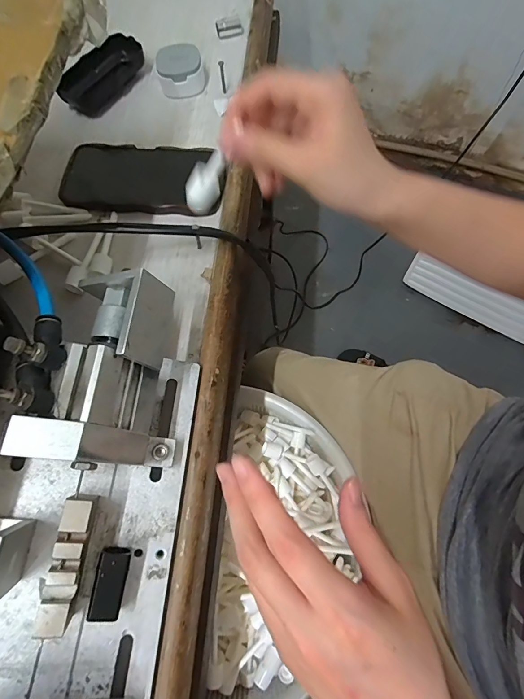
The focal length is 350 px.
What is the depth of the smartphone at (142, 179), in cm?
37.4
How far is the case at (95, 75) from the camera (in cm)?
42.2
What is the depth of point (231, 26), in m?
0.445
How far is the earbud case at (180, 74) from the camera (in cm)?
42.0
